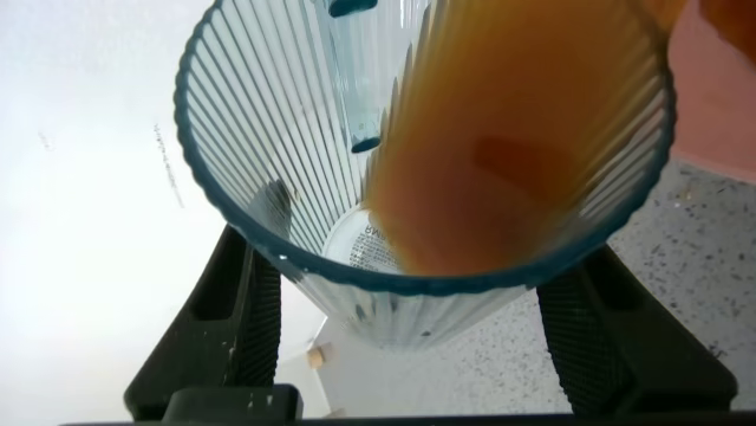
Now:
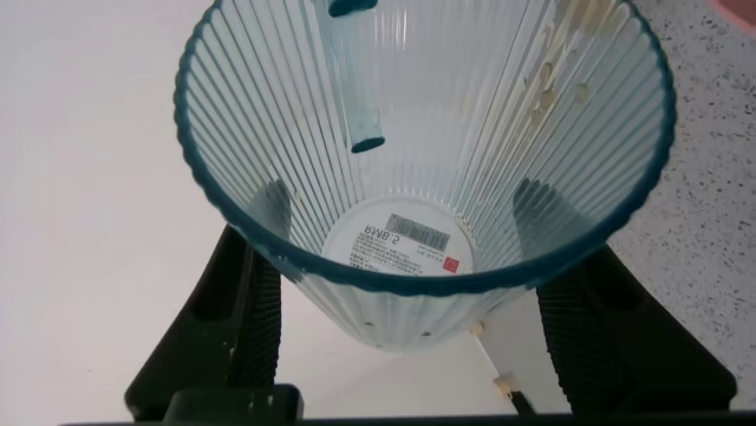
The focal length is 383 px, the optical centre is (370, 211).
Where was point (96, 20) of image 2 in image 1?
out of view
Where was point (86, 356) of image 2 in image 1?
out of view
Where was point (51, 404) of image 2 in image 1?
out of view
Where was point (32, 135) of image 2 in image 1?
out of view
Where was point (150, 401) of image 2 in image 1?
on the gripper
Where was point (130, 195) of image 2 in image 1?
out of view
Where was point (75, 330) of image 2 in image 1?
out of view
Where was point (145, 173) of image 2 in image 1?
out of view
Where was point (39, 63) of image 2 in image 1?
out of view
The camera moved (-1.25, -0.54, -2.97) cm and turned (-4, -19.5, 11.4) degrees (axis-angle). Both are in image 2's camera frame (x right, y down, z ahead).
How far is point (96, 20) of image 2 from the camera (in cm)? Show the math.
Same point in image 1: out of view, so can't triangulate
Estimated depth ~ 29.0 cm
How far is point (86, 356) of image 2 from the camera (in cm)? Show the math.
Same point in image 1: out of view, so can't triangulate
Estimated depth ~ 54.4 cm
